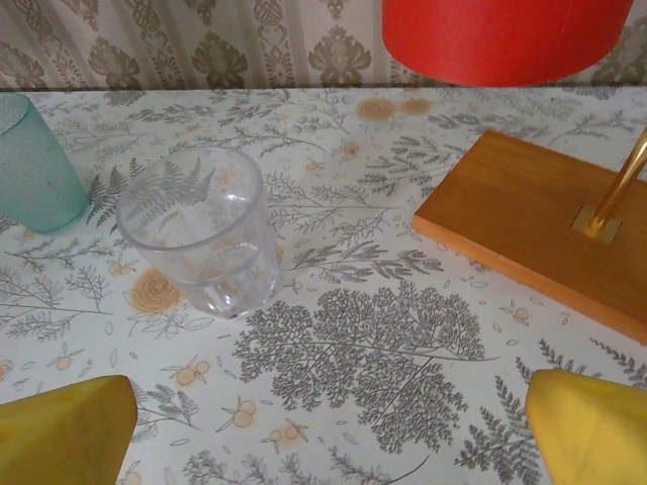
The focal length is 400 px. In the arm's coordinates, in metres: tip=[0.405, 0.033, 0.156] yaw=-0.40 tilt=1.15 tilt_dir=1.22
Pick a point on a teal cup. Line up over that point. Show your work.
Teal cup: pixel (35, 167)
Where the gripper would land: below the picture
Offset right in the picture ≈ -0.227 m
Offset up in the picture ≈ 0.205 m
Picture right, in the arm's axes = (cos(yaw), sin(yaw)) = (cos(-0.40), sin(-0.40)) = (0.921, -0.389)
Picture up, in the arm's axes = (-sin(yaw), cos(yaw)) = (0.389, 0.921)
Move = offset right · picture right + offset up · picture up = -0.227 · (0.921, -0.389) + 0.205 · (0.389, 0.921) = (-0.129, 0.277) m
New position = tip + move = (0.405, 0.033) + (-0.129, 0.277) = (0.276, 0.310) m
Length of the move = √((-0.129)² + 0.277²) = 0.306 m
Already lined up (within 0.02 m)? 0.306 ≥ 0.02, so no
